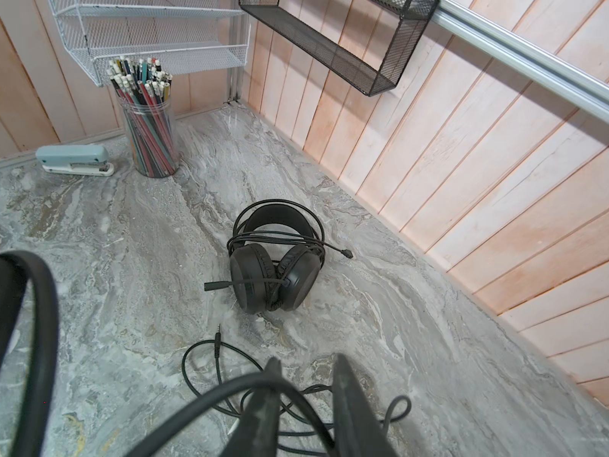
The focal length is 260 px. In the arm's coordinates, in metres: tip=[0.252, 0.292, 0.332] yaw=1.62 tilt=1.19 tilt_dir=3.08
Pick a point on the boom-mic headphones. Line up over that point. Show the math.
Boom-mic headphones: pixel (271, 284)
Going straight down, the gripper lands at: (238, 434)
Gap right in the picture ~ 0.015 m
Gap up in the picture ~ 0.153 m
Picture right, in the arm's axes = (cos(yaw), sin(yaw)) = (cos(1.62), sin(1.62)) = (-0.049, 0.999)
Picture up, in the arm's axes = (-sin(yaw), cos(yaw)) = (-0.999, -0.049)
Move = gap right * picture right + gap up * picture up = 0.015 * (-0.049, 0.999) + 0.153 * (-0.999, -0.049) = (-0.154, 0.007) m
Target = tip + move = (0.252, 0.292) + (-0.154, 0.007) = (0.098, 0.299) m
Distance to move = sqrt((-0.154)**2 + 0.007**2) = 0.154 m
Lined up before the move (within 0.02 m)? 0.154 >= 0.02, so no
